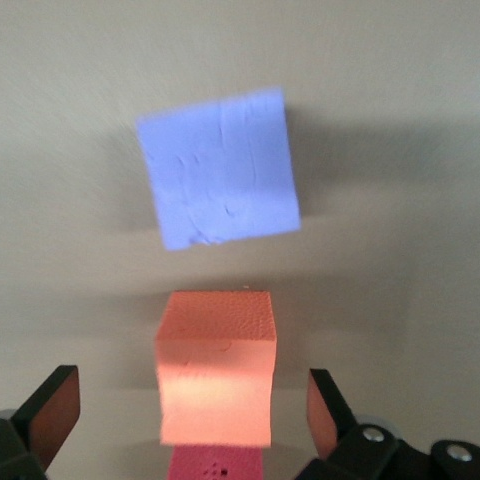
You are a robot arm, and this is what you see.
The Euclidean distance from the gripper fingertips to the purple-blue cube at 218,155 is 10 cm.
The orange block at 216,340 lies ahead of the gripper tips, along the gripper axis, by 2 cm.
